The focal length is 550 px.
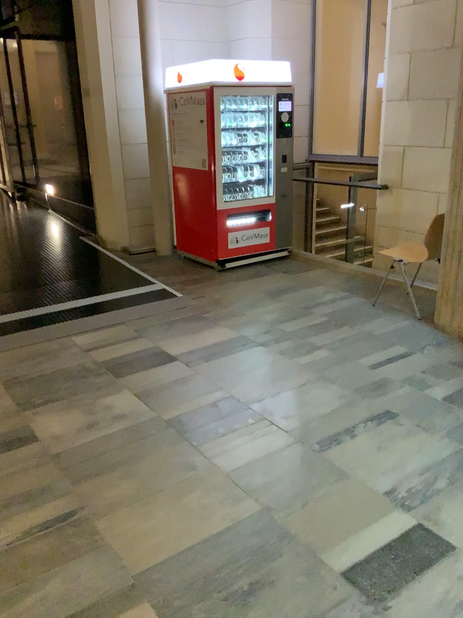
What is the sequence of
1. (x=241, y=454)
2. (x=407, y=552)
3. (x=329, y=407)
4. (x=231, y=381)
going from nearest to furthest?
1. (x=407, y=552)
2. (x=241, y=454)
3. (x=329, y=407)
4. (x=231, y=381)

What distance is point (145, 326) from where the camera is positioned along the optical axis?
4329 millimetres

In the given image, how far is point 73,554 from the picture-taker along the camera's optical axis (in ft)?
6.86

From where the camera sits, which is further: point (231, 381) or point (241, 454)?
point (231, 381)

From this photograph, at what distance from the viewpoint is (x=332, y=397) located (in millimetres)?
3200

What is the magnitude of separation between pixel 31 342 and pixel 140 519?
7.23 ft

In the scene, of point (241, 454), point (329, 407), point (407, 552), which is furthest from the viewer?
point (329, 407)

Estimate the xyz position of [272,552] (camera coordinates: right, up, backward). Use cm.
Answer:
(15, -91, -208)

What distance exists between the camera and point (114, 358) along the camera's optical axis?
12.5 ft

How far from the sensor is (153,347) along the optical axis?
395cm

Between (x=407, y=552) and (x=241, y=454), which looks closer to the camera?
(x=407, y=552)

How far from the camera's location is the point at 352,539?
6.98ft

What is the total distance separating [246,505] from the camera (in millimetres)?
2334

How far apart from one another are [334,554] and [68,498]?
115cm

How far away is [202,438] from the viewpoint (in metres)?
2.84

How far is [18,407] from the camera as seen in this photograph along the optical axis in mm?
3165

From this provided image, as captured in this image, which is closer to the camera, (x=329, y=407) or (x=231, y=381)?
(x=329, y=407)

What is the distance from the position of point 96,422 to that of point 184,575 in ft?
3.96

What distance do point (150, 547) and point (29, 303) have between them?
10.4ft

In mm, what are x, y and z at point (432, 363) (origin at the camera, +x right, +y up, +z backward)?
(1305, -352, -3579)

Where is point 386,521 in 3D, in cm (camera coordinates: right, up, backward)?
(62, -85, -222)

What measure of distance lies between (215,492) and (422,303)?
2.84 metres

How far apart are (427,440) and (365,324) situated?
5.24 ft
